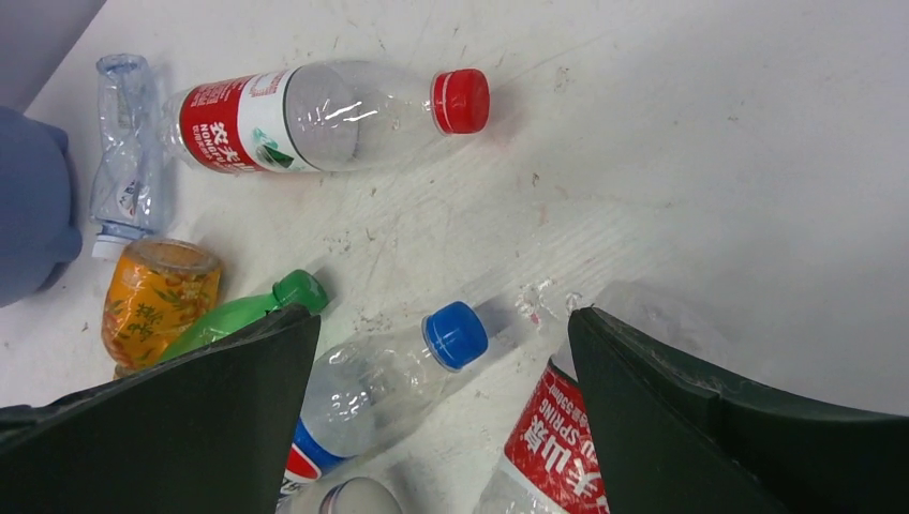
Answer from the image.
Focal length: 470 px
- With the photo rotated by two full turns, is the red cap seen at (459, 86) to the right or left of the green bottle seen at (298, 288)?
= right
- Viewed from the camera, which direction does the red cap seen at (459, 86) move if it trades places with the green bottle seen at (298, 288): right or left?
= left
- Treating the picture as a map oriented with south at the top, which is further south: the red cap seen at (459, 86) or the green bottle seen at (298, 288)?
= the red cap
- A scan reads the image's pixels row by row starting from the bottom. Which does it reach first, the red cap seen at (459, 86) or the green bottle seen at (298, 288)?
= the green bottle
